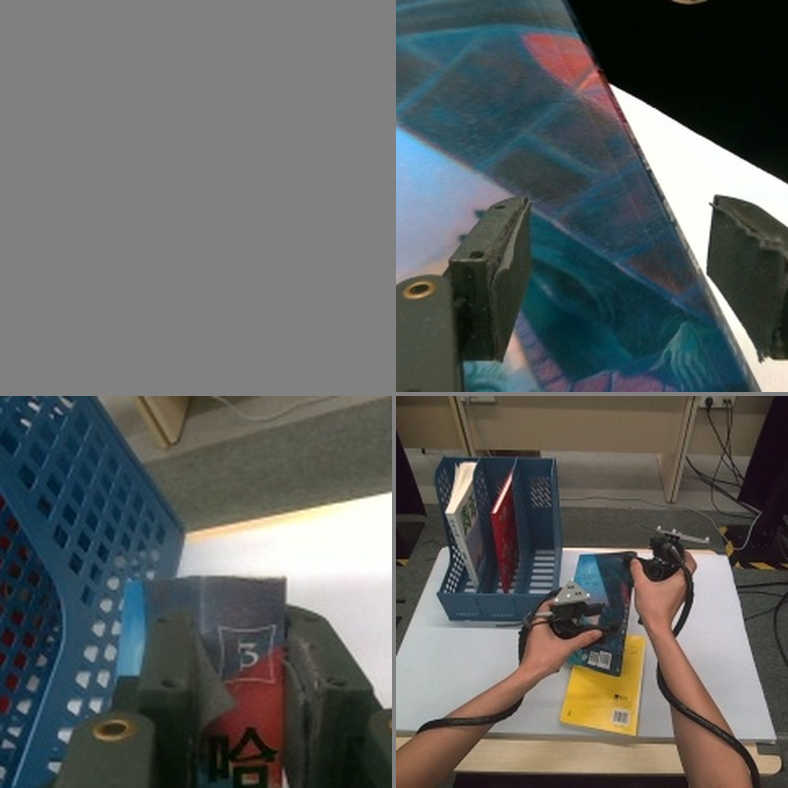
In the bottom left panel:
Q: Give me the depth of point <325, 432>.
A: 59.6 inches.
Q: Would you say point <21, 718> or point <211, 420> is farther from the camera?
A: Point <211, 420>.
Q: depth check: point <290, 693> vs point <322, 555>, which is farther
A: Point <322, 555>.
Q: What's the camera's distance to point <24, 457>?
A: 11.0 inches.
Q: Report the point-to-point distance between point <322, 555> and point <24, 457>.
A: 8.2 inches.
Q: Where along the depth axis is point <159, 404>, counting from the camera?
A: 68.8 inches.
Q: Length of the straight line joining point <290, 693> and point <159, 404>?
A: 70.4 inches.
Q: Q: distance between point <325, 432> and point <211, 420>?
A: 18.3 inches.
